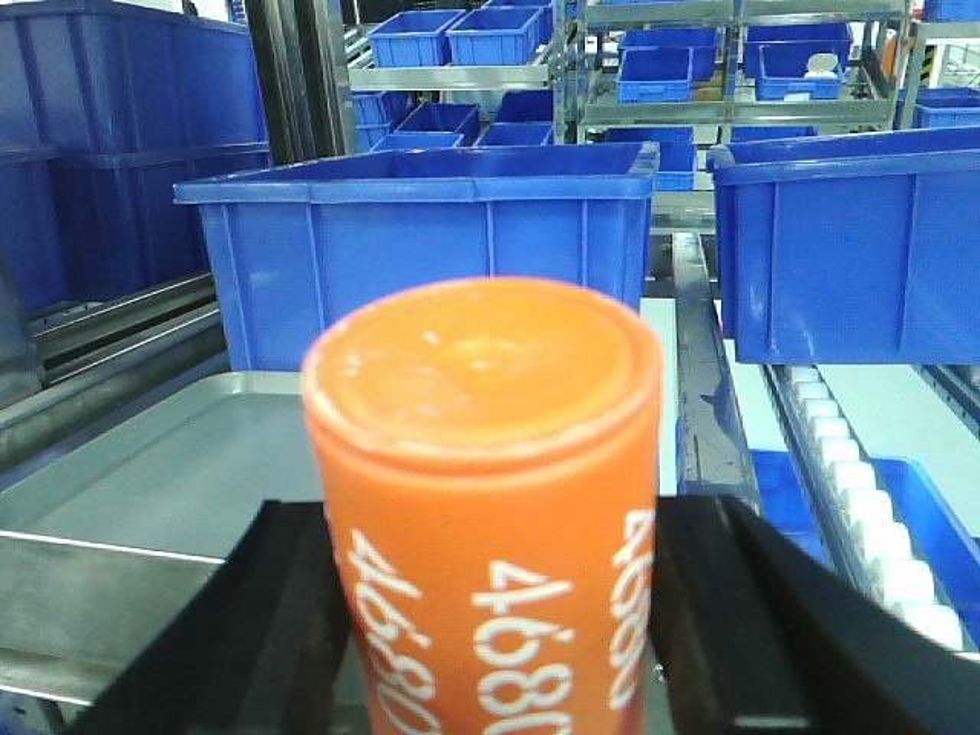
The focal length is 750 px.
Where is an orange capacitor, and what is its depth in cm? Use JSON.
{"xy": [487, 444], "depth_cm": 7.7}
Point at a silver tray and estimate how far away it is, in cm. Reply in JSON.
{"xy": [153, 460], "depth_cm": 50.2}
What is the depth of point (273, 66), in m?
1.00
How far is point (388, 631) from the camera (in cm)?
9.2
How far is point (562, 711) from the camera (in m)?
0.09
